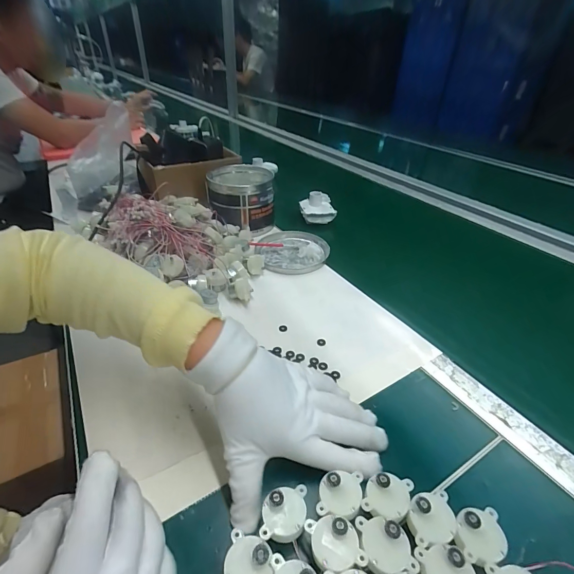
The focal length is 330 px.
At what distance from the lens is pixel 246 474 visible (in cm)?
25.5

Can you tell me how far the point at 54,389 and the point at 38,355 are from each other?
8.6 cm

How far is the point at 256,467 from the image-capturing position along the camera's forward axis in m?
0.260

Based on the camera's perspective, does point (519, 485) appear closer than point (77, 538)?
No

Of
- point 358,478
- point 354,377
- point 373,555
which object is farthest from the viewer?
point 354,377

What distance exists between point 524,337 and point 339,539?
3.241ft

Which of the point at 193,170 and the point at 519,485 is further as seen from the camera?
the point at 193,170

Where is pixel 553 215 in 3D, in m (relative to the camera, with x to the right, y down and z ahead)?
(1.073, -0.287, 1.332)

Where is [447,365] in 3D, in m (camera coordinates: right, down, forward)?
(0.189, 0.092, 0.389)

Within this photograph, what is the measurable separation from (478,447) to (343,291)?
253mm

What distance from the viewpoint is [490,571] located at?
8.55 inches

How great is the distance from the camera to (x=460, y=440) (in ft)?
1.038

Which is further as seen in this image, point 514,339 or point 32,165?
point 32,165

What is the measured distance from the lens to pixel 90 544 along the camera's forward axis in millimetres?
182

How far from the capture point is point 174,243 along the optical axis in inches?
19.67

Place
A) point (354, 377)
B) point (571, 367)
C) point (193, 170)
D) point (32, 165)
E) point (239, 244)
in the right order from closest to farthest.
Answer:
point (354, 377)
point (239, 244)
point (193, 170)
point (571, 367)
point (32, 165)

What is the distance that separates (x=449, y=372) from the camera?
15.01 inches

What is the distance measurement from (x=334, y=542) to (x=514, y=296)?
990 mm

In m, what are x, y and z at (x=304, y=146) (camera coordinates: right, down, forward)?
(0.064, -0.525, 1.237)

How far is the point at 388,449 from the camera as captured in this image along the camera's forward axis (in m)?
0.305

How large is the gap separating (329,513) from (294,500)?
27 millimetres

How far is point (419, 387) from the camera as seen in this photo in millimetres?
364

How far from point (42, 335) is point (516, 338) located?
4.030 ft
